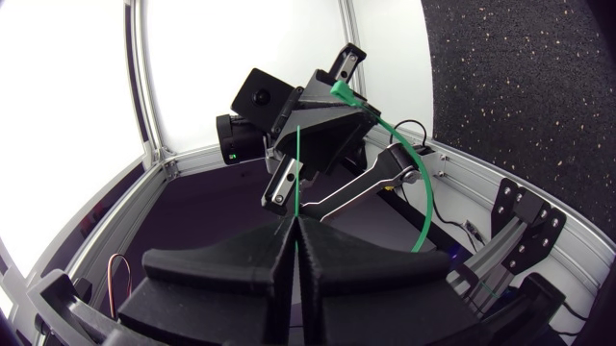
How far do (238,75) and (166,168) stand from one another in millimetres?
402

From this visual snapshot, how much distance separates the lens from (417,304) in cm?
3.3

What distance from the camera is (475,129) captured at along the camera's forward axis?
12.77 inches

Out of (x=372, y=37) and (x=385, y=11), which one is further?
(x=372, y=37)

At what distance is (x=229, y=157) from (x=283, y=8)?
0.644m

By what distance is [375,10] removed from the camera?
52.3 cm

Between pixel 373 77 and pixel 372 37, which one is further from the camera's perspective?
pixel 373 77

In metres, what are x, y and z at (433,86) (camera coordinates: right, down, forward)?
(0.308, -0.175, 0.411)

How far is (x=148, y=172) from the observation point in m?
0.564

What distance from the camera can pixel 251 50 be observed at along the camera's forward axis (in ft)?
2.151

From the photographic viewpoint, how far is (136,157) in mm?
546

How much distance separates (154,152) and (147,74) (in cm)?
27.6

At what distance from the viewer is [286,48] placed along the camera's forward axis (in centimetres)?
67.8

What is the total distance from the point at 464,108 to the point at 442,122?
78 mm

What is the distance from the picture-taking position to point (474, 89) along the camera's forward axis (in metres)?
0.303

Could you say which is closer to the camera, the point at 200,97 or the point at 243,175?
the point at 200,97

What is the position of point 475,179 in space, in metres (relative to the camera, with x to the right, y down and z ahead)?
(0.349, 0.034, 0.327)
